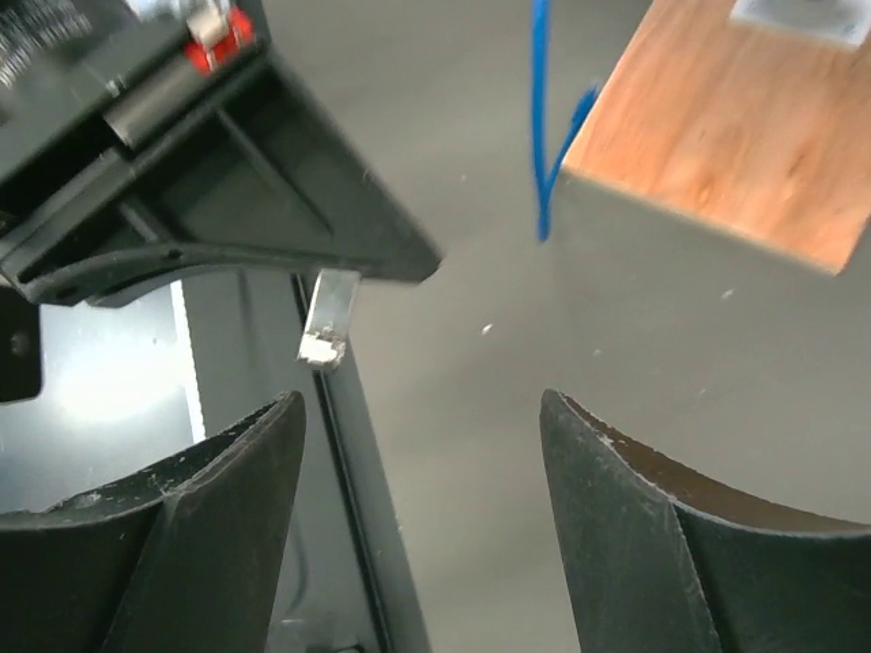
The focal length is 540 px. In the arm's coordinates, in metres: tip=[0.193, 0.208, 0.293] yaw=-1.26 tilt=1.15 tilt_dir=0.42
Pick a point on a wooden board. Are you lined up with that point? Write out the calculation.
Wooden board: at (732, 123)
Where the gripper would land if lowered vertically: (511, 450)
Error right in the picture ≈ 0.187 m
Error up in the picture ≈ 0.250 m
Picture right, in the arm's axes = (cos(yaw), sin(yaw)) = (cos(-1.26), sin(-1.26)) = (0.306, -0.952)
Picture up, in the arm's axes = (-sin(yaw), cos(yaw)) = (0.952, 0.306)
Move = error right × picture right + error up × picture up = 0.187 × (0.306, -0.952) + 0.250 × (0.952, 0.306) = (0.295, -0.102) m
Target = tip + move = (0.193, 0.208) + (0.295, -0.102) = (0.488, 0.106) m
Distance to move = √(0.295² + (-0.102)²) = 0.312 m
Lined up (within 0.02 m)? 0.312 ≥ 0.02, so no
